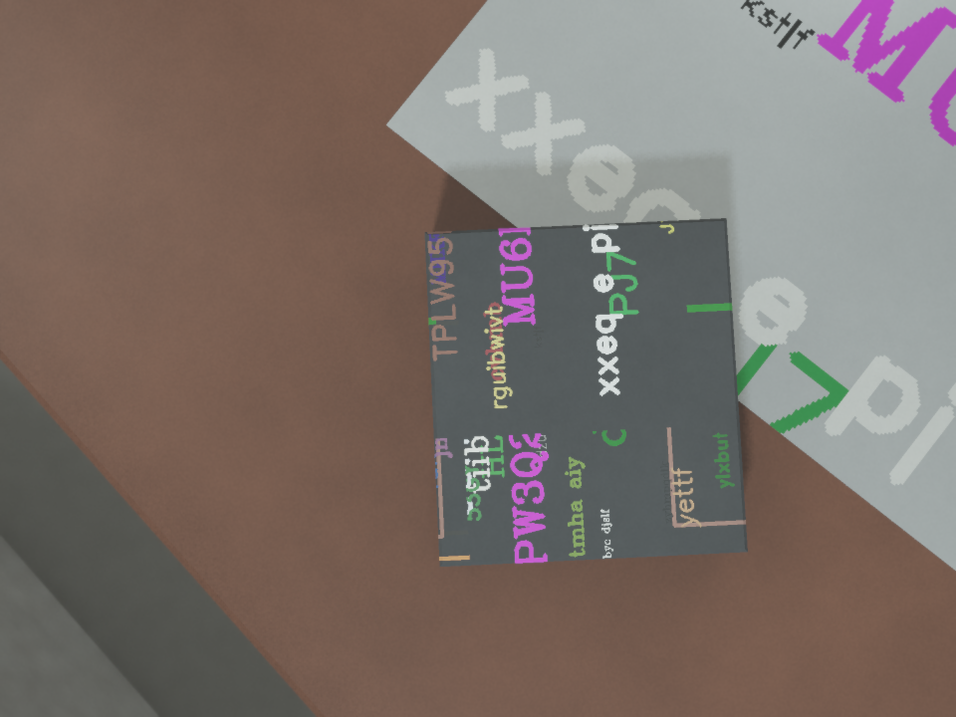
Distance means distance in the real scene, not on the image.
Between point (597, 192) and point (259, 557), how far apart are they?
0.129 m

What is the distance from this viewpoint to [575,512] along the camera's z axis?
1.182 feet

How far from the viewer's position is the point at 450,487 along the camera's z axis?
0.361m

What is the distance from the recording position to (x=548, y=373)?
1.192 feet

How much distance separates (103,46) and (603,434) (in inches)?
6.64

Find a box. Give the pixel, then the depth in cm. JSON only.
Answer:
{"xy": [585, 392], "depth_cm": 36.3}

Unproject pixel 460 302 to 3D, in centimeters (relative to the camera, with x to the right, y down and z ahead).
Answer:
(-0.4, -1.4, 36.5)

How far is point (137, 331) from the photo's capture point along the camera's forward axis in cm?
39.5

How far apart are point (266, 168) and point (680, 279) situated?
4.48 inches

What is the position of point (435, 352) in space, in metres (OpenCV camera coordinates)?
(-0.010, -0.002, 0.364)

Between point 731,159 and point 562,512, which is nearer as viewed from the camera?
point 562,512

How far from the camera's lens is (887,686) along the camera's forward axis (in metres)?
0.386

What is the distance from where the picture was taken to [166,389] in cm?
39.3

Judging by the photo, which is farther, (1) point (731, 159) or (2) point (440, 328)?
(1) point (731, 159)

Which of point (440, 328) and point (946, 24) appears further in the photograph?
point (946, 24)

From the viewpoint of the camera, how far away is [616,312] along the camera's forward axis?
36.5 cm

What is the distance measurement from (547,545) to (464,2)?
0.147 m

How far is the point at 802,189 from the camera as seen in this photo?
15.66 inches
